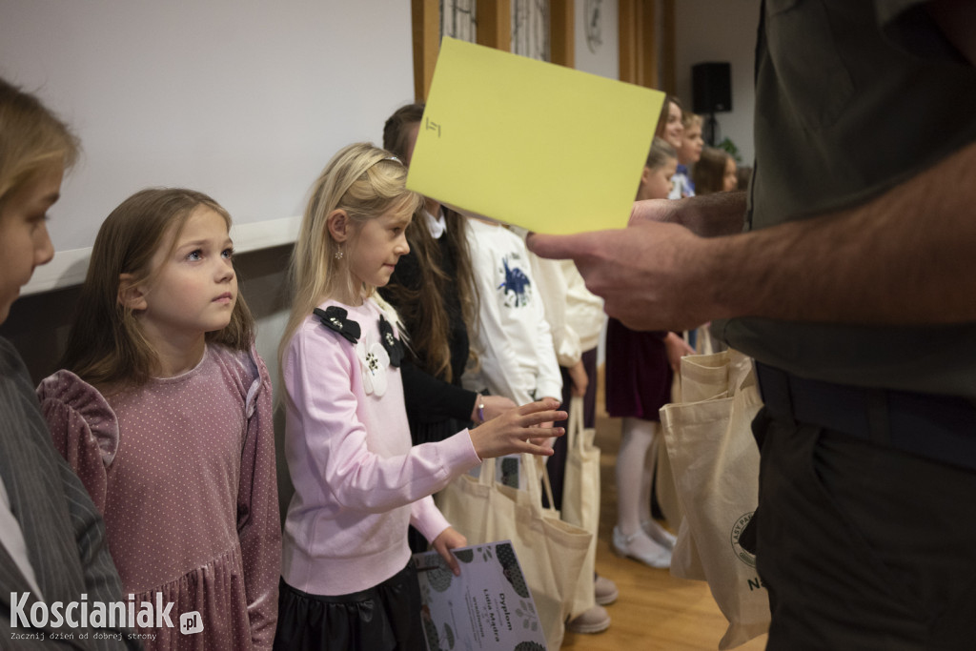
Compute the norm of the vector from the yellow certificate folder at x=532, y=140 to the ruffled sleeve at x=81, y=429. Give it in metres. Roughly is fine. about 0.9m
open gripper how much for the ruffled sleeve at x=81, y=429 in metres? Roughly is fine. about 0.1m
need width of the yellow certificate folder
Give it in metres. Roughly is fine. about 0.2m
